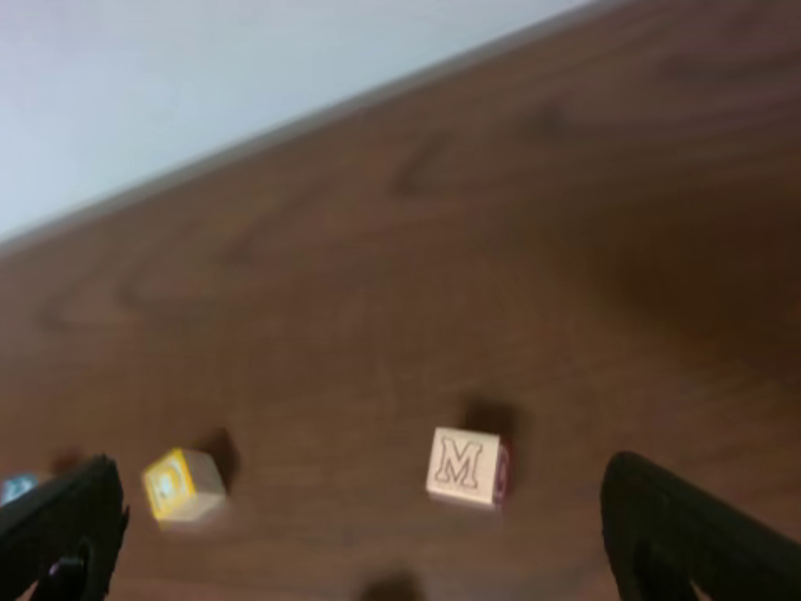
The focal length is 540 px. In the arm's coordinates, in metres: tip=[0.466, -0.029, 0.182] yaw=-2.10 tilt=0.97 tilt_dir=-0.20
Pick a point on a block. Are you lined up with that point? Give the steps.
Block: at (468, 456)
Going straight down, the gripper lands at: (529, 543)
Offset right in the picture ≈ -0.017 m
Offset up in the picture ≈ 0.034 m
Picture right, in the arm's axes = (cos(yaw), sin(yaw)) = (cos(-2.10), sin(-2.10)) = (-0.505, -0.863)
Picture up, in the arm's axes = (-sin(yaw), cos(yaw)) = (0.863, -0.505)
Move = offset right × picture right + offset up × picture up = -0.017 × (-0.505, -0.863) + 0.034 × (0.863, -0.505) = (0.038, -0.002) m
Target = tip + move = (0.466, -0.029) + (0.038, -0.002) = (0.504, -0.031) m
Distance to move = √(0.038² + (-0.002)²) = 0.038 m
Lined up (within 0.02 m)? 0.038 ≥ 0.02, so no
